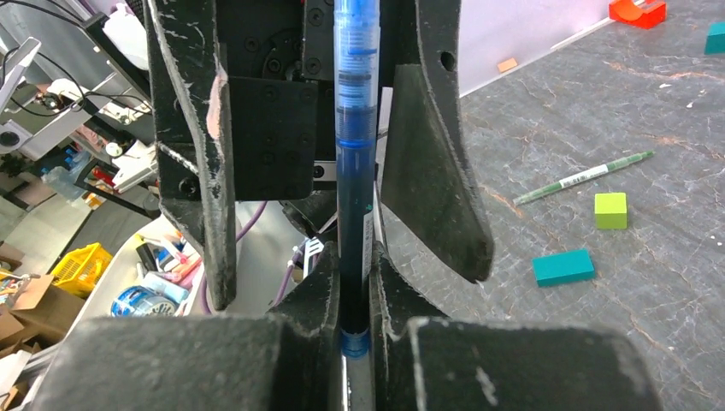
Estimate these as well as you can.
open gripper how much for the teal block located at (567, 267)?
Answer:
about 2.8 cm
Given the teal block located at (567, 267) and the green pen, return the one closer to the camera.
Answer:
the teal block
